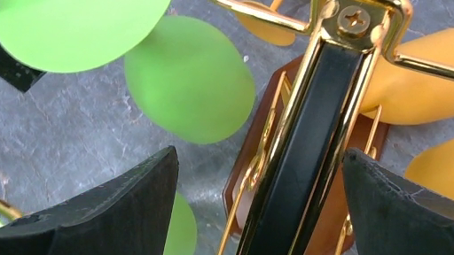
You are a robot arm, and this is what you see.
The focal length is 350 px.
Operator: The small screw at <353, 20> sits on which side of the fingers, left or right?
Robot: right
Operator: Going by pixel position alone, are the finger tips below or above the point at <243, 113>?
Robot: below
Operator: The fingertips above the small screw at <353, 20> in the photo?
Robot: no
